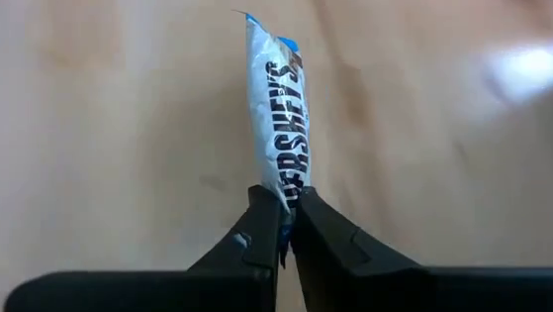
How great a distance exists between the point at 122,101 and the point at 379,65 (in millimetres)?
118

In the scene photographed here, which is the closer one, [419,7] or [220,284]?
[220,284]

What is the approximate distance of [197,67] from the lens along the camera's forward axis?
0.14 metres

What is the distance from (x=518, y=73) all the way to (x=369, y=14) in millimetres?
76

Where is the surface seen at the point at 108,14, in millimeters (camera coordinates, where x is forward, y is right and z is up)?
(152, -82, 69)

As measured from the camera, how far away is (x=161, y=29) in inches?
5.97

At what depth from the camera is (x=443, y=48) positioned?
0.16 meters

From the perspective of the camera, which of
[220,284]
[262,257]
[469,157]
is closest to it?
[220,284]

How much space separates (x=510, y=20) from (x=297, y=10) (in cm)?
11.1

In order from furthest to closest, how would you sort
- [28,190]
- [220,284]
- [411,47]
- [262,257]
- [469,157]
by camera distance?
[411,47], [469,157], [28,190], [262,257], [220,284]

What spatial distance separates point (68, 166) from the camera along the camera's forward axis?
0.12 meters

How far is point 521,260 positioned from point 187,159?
0.435ft

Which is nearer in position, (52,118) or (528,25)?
(52,118)

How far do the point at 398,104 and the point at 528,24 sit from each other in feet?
0.30

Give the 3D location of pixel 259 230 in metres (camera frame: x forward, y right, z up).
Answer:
(0.075, -0.004, -0.017)

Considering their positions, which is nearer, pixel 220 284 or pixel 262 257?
pixel 220 284

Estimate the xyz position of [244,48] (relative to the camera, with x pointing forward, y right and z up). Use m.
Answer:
(0.151, -0.015, 0.051)

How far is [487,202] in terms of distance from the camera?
13.2 centimetres

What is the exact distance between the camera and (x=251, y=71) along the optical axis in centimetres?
10.3

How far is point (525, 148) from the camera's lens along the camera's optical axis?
0.14m

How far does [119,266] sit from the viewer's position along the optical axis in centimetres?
11.2

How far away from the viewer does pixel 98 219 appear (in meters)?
0.12

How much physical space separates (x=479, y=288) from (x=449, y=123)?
0.405 ft
